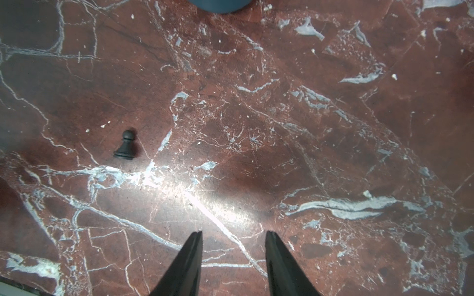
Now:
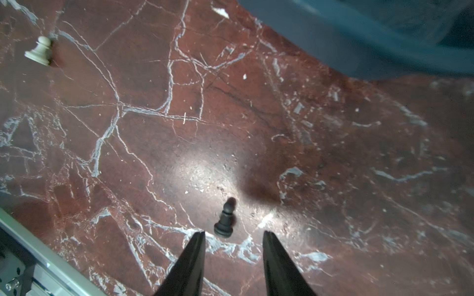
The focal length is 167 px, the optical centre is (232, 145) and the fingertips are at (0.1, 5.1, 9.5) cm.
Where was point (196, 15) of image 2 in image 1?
out of view
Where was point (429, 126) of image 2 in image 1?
[264, 50]
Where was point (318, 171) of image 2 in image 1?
[199, 92]
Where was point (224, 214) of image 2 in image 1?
[124, 140]
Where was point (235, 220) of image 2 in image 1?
[137, 149]
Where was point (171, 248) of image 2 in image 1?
[75, 193]
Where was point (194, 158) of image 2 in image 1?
[93, 95]
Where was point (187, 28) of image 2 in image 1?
out of view
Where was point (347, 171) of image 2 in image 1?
[220, 90]
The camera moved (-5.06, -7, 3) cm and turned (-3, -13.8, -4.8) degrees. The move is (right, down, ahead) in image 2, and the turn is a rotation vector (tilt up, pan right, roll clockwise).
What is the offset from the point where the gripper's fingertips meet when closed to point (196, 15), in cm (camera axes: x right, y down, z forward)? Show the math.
Same point in image 1: out of view, so can't triangulate
Depth ≈ 12.8 cm
Right of the camera ≈ -2.8 cm
Down from the camera ≈ -9.3 cm
Offset = (right, down, depth) − fingertips = (-2.8, -9.3, 12.8) − (0.1, 5.1, 9.5) = (-2.9, -14.4, 3.3) cm
Between the fingers? no
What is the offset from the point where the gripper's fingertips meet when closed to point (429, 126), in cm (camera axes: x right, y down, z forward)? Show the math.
Same point in image 1: (264, 50)
Lens distortion: small
Corrected for the turn = (264, 50) rotated by (3, 13.8, 4.8) degrees = (320, 34)
Disparity in x = 320 − 429 = -109 px
Pixels from centre = 320 − 232 = 88 px
Depth = (focal length × move right − pixels from centre × move ahead) ÷ disparity = (167 × (-5.06) − 88 × 3) ÷ (-109) = (-845.02 − 264) ÷ (-109) = -1109.02 ÷ (-109) = 10.2 cm
Right of the camera = (x − centre x) × depth ÷ focal length = (429 − 232) × 10.2 ÷ 167 = 12.0 cm
Down from the camera = (y − centre y) × depth ÷ focal length = (126 − 145) × 10.2 ÷ 167 = -1.2 cm
Offset = (right, down, depth) − fingertips = (12.0, -1.2, 10.2) − (0.1, 5.1, 9.5) = (11.9, -6.3, 0.7) cm
Between the fingers? no
